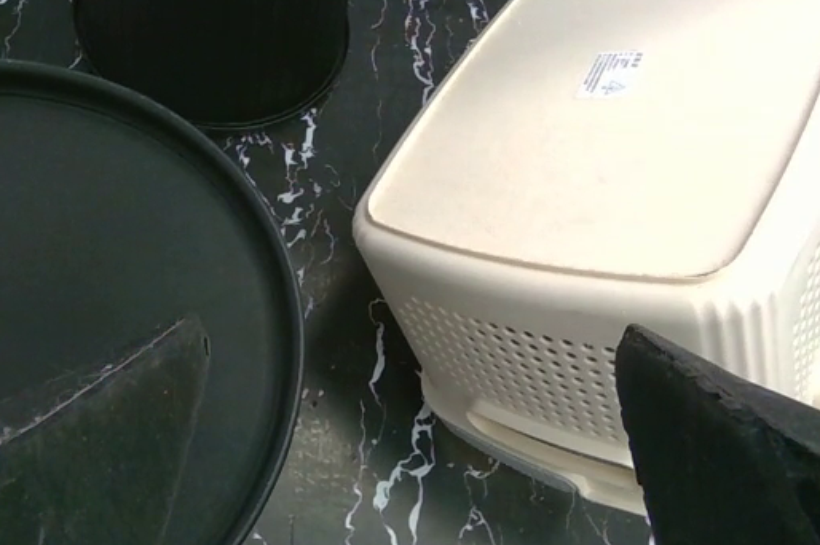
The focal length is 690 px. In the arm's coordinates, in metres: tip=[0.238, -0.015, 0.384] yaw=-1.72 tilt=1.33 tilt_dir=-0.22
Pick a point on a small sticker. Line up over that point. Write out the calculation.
Small sticker: at (610, 78)
Where the gripper would land: (257, 490)
Offset right in the picture ≈ 0.155 m
Offset up in the picture ≈ 0.205 m
Picture right, in the arm's axes = (cos(yaw), sin(yaw)) = (cos(-1.72), sin(-1.72)) = (-0.149, -0.989)
Picture up, in the arm's axes = (-sin(yaw), cos(yaw)) = (0.989, -0.149)
Move = offset right · picture right + offset up · picture up = 0.155 · (-0.149, -0.989) + 0.205 · (0.989, -0.149) = (0.180, -0.184) m
New position = tip + move = (0.238, -0.015) + (0.180, -0.184) = (0.418, -0.199) m
Length of the move = √(0.180² + (-0.184)²) = 0.257 m
Lined up already (within 0.02 m)? 0.257 ≥ 0.02, so no
